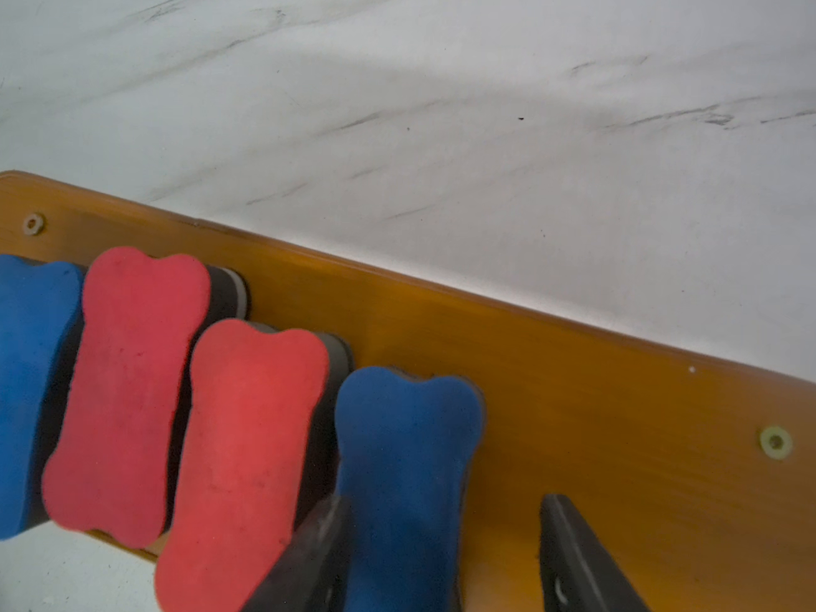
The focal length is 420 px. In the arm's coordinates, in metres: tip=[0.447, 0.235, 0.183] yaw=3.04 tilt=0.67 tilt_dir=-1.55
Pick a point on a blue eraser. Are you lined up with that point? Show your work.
Blue eraser: at (406, 443)
Spot straight below the gripper: (448, 519)
Error right in the picture ≈ -0.011 m
Error up in the picture ≈ 0.015 m
Picture right, in the arm's axes = (cos(yaw), sin(yaw)) = (cos(3.04), sin(3.04)) = (-0.995, 0.101)
Picture up, in the arm's axes = (-sin(yaw), cos(yaw)) = (-0.101, -0.995)
Move = error right * picture right + error up * picture up = -0.011 * (-0.995, 0.101) + 0.015 * (-0.101, -0.995) = (0.009, -0.016) m
Goal = tip + move = (0.447, 0.235) + (0.009, -0.016) = (0.456, 0.219) m
Distance to move = sqrt(0.009^2 + (-0.016)^2) = 0.018 m
Lined up (within 0.02 m)? 0.018 < 0.02, so yes
